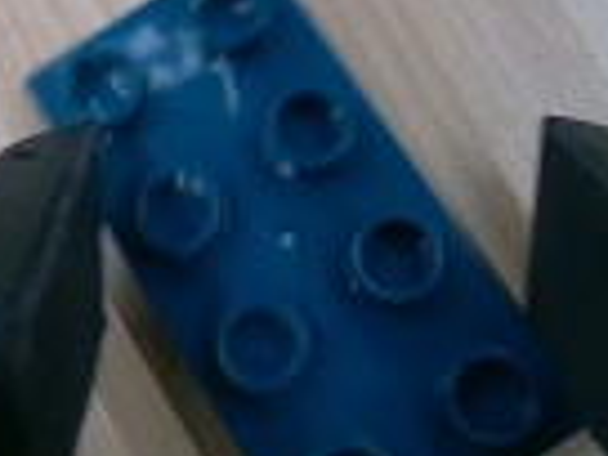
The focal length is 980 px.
The z-distance from the camera to the flat dark-blue studded brick located at x=297, y=283 is 11 cm.
The surface at x=534, y=279 appears at a camera distance of 10 cm.
Along the camera's viewing axis, the surface at x=234, y=364 is 10 cm out.
The distance between the lens and the surface at x=529, y=64 is 12 cm.
The distance from the camera to the surface at x=440, y=38 is 12 cm.
The flat dark-blue studded brick located at x=297, y=283 and the surface at x=234, y=364 are 1 cm apart.
